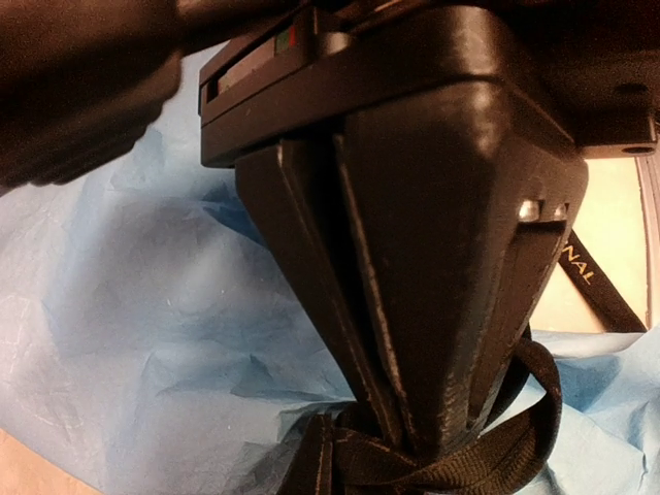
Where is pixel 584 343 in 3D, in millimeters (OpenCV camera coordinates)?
(81, 31, 94)

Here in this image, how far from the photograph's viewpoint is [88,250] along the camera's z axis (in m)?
0.118

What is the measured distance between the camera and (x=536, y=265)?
6.7 cm

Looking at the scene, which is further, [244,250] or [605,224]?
[605,224]

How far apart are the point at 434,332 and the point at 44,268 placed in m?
0.155

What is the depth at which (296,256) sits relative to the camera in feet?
0.210

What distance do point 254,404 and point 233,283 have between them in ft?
0.125

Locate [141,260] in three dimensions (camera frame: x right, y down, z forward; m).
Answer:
(-0.064, 0.004, 0.113)

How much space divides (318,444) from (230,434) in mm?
37

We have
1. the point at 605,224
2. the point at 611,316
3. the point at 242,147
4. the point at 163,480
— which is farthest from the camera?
the point at 605,224

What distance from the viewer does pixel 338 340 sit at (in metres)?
0.065

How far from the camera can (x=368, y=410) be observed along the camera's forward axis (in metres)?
0.072

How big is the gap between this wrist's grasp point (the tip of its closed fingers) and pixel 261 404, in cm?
2.3

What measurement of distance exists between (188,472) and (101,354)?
2.38 inches

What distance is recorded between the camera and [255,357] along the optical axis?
0.122 metres

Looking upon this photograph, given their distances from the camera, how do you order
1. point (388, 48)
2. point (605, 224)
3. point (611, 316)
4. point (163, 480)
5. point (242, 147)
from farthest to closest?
point (605, 224) > point (611, 316) > point (163, 480) > point (242, 147) > point (388, 48)

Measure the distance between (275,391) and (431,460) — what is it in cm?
6.0

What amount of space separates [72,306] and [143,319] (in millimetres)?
36

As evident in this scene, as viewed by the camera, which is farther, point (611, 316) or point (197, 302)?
point (611, 316)

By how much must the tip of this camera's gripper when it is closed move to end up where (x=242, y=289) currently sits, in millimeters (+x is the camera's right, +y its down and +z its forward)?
(-29, -38, 17)

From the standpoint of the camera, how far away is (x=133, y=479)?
0.106m

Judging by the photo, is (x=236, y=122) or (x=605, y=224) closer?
(x=236, y=122)

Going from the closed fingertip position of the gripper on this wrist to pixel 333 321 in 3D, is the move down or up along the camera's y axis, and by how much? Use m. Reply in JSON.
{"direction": "up", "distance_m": 0.038}

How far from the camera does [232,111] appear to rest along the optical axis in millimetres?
68

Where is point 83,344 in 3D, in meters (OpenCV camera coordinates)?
(-0.101, 0.040, 0.122)

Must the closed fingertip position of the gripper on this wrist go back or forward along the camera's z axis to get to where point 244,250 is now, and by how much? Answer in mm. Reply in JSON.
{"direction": "forward", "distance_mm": 20}

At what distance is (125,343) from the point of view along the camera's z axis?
124mm
